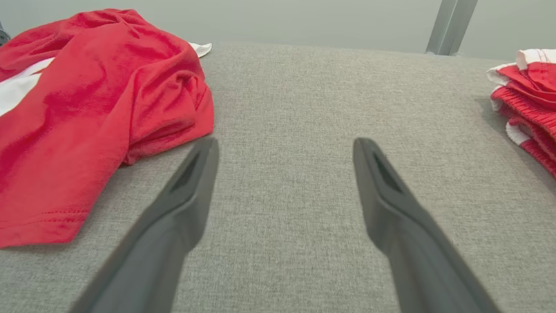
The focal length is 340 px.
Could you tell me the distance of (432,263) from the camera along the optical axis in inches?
2.67

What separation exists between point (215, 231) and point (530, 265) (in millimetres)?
186

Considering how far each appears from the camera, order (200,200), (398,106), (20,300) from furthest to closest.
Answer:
(398,106), (20,300), (200,200)

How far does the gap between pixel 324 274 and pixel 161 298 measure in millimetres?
135

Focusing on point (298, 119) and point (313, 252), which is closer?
point (313, 252)

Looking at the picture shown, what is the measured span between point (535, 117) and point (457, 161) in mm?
66

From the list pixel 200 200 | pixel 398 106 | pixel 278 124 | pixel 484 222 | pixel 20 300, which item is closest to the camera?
pixel 200 200

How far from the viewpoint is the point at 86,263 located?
0.19m

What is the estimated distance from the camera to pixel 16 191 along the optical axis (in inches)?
8.29

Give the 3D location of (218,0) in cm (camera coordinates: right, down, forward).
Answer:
(-12.5, -32.9, 68.4)

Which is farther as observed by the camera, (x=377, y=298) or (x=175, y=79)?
(x=175, y=79)

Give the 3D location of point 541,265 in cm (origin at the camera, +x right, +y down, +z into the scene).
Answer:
(15.5, 6.4, 19.9)

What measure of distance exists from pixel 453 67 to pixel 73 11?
75.1 cm

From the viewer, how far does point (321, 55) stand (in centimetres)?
40.7

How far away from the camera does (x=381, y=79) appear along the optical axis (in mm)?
356

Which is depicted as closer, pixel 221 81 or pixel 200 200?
pixel 200 200

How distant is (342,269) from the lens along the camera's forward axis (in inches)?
7.62

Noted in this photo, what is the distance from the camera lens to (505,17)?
0.70 meters

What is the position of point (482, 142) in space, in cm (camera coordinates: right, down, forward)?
(16.8, -1.1, 27.6)

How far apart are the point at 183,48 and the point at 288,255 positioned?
191 mm

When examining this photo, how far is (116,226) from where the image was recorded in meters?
0.21

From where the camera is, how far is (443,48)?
29.66 inches

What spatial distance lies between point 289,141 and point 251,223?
3.19 inches
